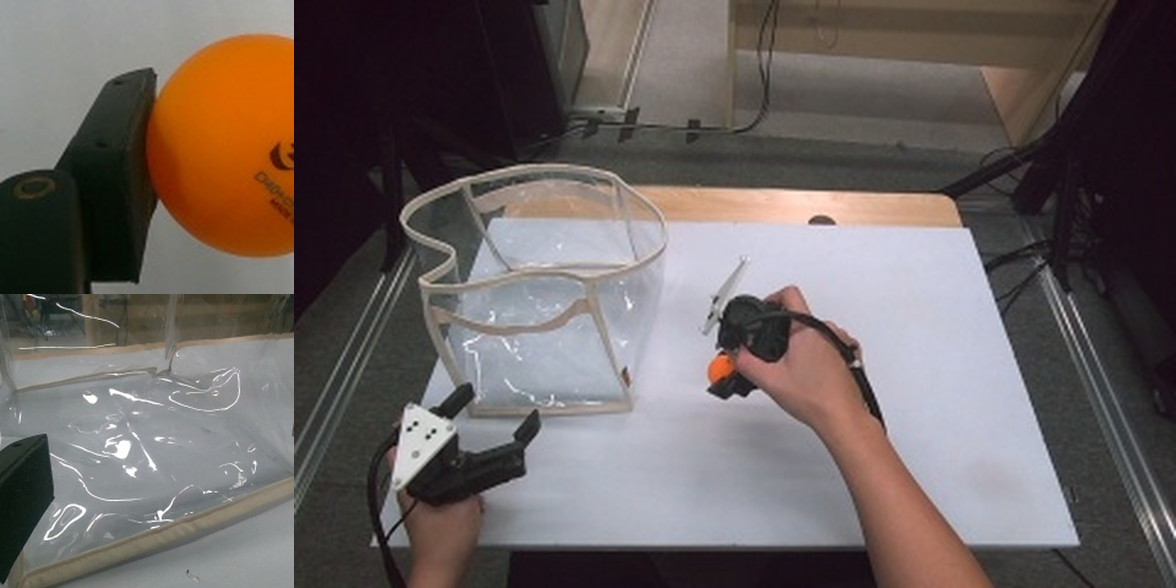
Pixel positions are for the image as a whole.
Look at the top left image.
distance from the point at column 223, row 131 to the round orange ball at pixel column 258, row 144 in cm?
0.7cm
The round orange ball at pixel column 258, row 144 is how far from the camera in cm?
8.1cm
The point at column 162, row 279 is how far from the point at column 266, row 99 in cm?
12.3cm
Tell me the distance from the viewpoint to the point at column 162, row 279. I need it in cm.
18.8cm
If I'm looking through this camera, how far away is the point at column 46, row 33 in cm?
20.2cm
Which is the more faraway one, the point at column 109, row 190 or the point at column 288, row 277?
the point at column 288, row 277
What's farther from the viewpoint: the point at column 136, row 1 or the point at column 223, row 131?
the point at column 136, row 1
